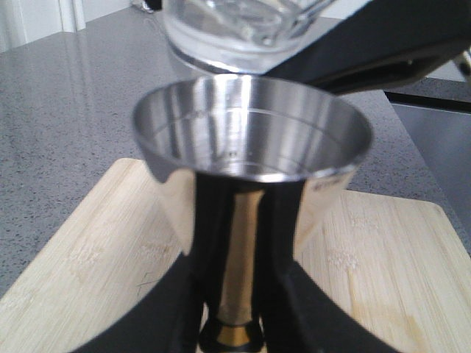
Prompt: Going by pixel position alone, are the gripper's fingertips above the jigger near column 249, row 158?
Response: No

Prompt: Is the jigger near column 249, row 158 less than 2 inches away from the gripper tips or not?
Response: Yes

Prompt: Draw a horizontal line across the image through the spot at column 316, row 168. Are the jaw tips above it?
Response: No

